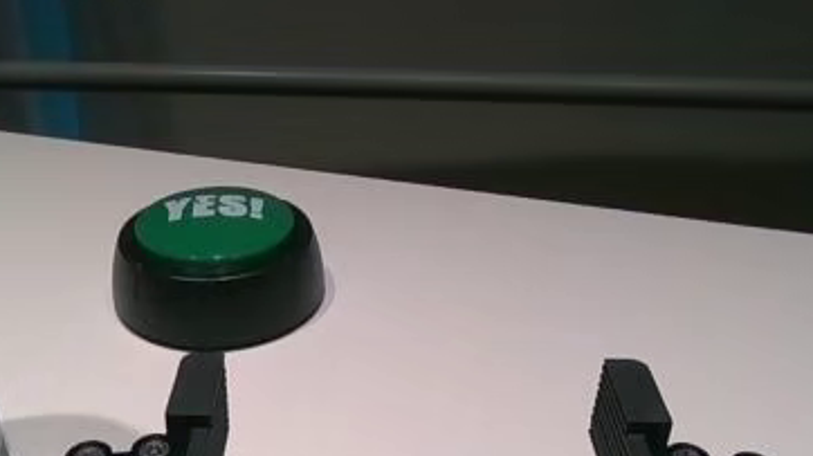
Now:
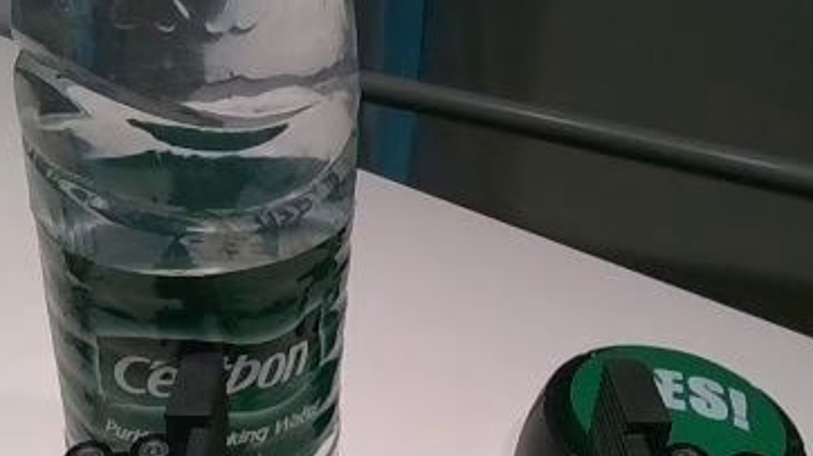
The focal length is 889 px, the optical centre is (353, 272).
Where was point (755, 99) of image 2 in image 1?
[389, 45]
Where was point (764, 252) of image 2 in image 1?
[426, 176]
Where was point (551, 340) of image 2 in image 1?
hidden
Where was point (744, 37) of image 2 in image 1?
out of view
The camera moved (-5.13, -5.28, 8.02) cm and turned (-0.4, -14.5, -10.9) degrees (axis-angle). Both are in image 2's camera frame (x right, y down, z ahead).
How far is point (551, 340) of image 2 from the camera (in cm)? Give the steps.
Match in image 1: hidden, so can't triangulate
Depth by eye ≈ 35.5 cm
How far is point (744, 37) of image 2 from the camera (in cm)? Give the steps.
Match in image 1: out of view, so can't triangulate
Depth by eye ≈ 75.7 cm
